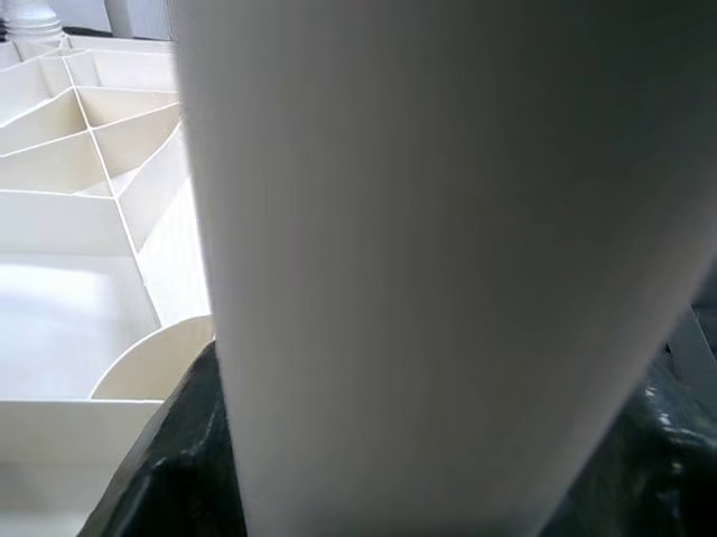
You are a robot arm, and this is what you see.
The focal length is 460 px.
* **viewer distance to pixel (429, 163):** 5 cm
* **pixel (434, 262) camera range:** 5 cm
* **depth at pixel (164, 430):** 6 cm
* **Euclidean pixel (164, 430)–pixel (434, 262):** 4 cm
